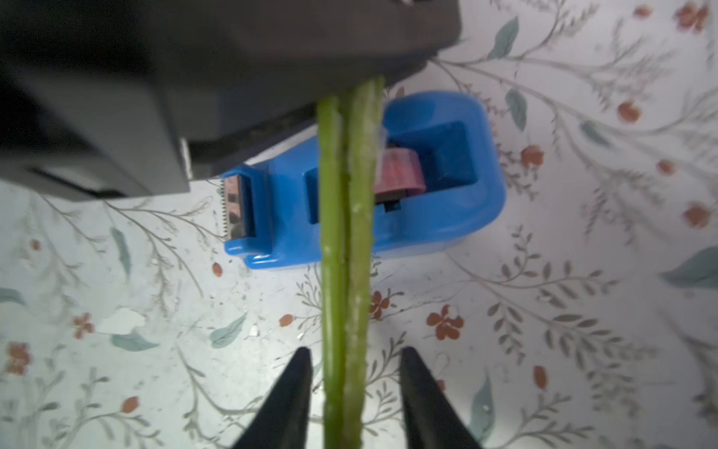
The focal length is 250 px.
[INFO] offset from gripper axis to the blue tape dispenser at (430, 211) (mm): right 26, up 50
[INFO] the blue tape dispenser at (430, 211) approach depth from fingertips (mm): 19
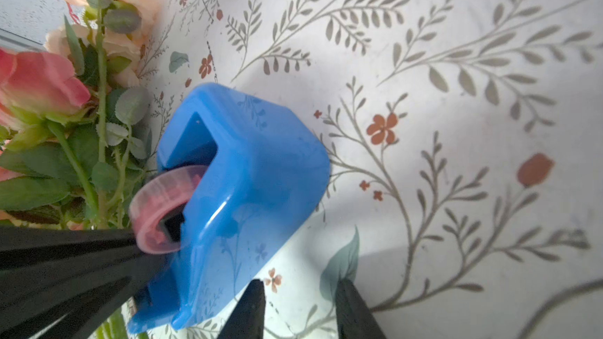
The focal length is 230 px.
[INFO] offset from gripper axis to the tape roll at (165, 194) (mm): left 50, up 40
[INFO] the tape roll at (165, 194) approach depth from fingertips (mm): 8
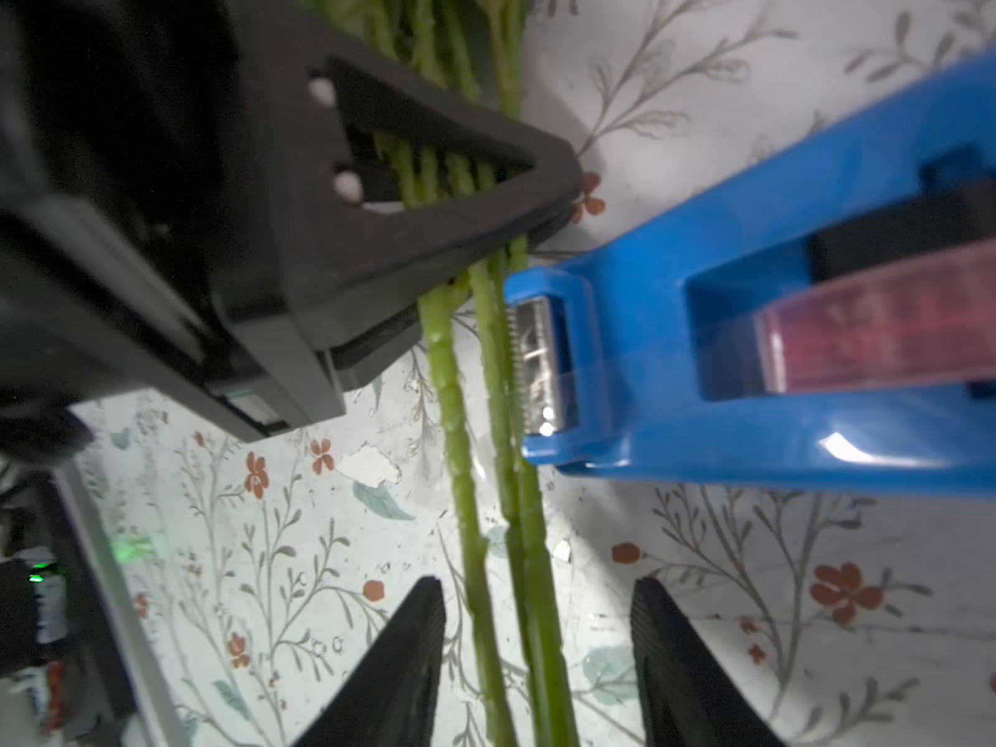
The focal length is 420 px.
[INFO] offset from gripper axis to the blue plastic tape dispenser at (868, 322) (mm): right 41, up 69
